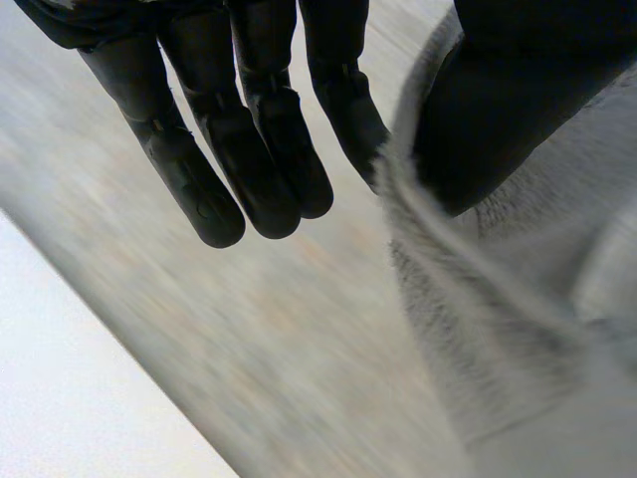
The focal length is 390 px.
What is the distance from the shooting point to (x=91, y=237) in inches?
21.14

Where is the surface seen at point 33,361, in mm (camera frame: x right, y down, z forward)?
(-358, 150, 484)

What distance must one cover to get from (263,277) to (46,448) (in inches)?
12.64

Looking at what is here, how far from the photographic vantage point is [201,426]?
0.503m

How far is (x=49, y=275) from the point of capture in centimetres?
52.9

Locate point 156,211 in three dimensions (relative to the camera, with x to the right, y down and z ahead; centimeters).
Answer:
(-22.2, -4.2, 53.1)

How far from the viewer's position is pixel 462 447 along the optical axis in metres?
0.478

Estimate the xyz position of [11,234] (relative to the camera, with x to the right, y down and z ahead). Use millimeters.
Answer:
(-424, -11, 532)

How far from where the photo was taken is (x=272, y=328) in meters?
0.511

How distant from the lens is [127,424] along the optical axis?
1.595 feet

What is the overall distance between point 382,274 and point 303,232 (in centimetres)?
11.7

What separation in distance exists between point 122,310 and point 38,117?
0.996ft

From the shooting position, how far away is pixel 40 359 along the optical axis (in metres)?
0.487

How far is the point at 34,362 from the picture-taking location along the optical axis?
0.484 metres

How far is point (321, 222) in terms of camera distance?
20.41 inches

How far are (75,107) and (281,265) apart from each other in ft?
1.213

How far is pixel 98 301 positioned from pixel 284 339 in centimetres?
26.2

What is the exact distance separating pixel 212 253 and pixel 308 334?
6.56 inches
